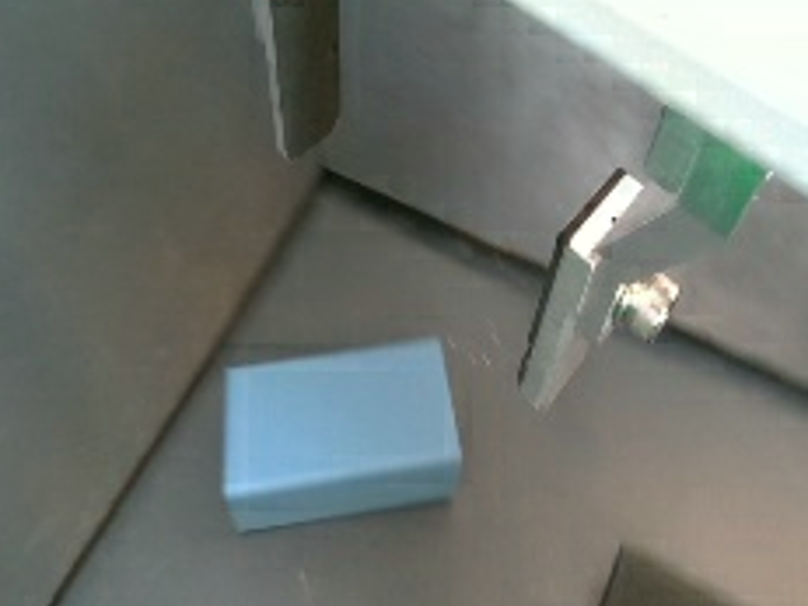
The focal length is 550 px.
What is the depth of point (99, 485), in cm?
24.5
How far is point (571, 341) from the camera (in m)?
0.129
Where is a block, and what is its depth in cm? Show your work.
Position in the image: (355, 432)
Opposite edges: (225, 452), (453, 416)
Apparent size = sqrt((453 - 225)**2 + (452 - 416)**2) = 231 px
Real size ~ 9.9 cm
Depth = focal length * real size / apparent size = 550 * 9.9 / 231 = 23.6 cm
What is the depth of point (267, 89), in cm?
32.1
